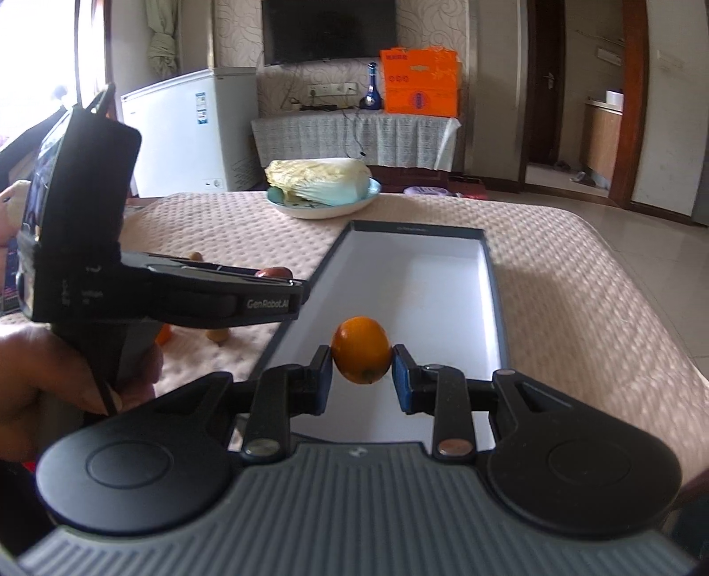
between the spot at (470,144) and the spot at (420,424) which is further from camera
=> the spot at (470,144)
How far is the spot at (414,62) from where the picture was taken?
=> 4.7 ft
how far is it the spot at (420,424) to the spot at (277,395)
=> 0.6 ft
